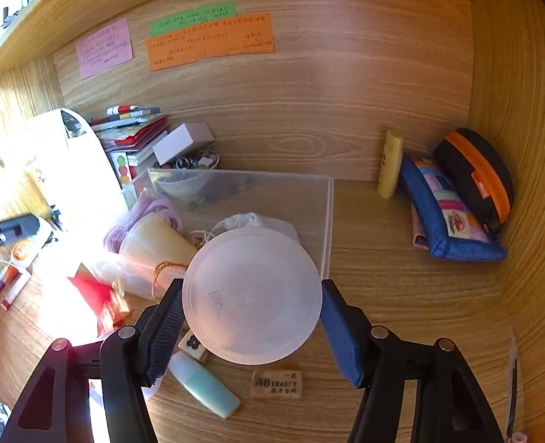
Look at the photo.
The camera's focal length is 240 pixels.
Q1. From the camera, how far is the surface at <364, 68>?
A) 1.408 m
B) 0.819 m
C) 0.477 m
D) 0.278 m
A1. D)

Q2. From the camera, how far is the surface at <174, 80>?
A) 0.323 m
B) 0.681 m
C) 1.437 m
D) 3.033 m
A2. A)

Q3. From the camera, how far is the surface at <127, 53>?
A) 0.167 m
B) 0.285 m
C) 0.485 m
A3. B)

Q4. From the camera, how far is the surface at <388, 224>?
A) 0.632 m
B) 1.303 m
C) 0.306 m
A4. C)

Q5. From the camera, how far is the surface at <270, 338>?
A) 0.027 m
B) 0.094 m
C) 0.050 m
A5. B)

